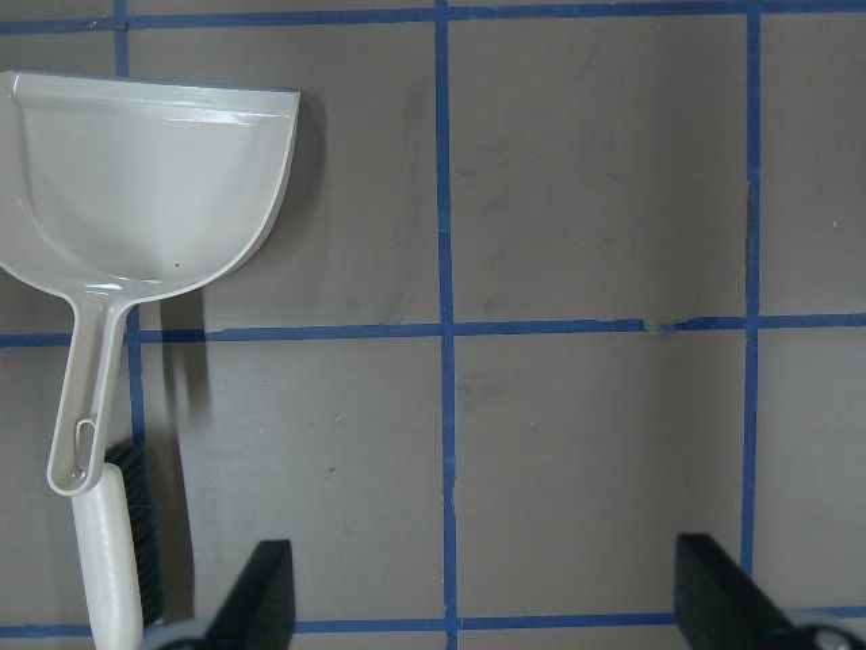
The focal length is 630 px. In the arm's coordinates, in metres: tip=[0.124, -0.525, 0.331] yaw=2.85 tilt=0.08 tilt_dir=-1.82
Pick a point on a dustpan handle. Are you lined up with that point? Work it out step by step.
Dustpan handle: at (76, 459)
Where the gripper would land: (454, 394)
Gap right in the picture ≈ -0.250 m
Gap up in the picture ≈ -0.029 m
Picture right, in the arm's axes = (cos(yaw), sin(yaw)) = (cos(2.85), sin(2.85)) = (-0.958, 0.287)
Picture up, in the arm's axes = (-sin(yaw), cos(yaw)) = (-0.287, -0.958)
Move = gap right * picture right + gap up * picture up = -0.250 * (-0.958, 0.287) + (-0.029) * (-0.287, -0.958) = (0.248, -0.044) m
New position = tip + move = (0.124, -0.525) + (0.248, -0.044) = (0.372, -0.569) m
Length of the move = sqrt(0.248^2 + (-0.044)^2) = 0.252 m
Lined up (within 0.02 m)? 0.252 >= 0.02, so no
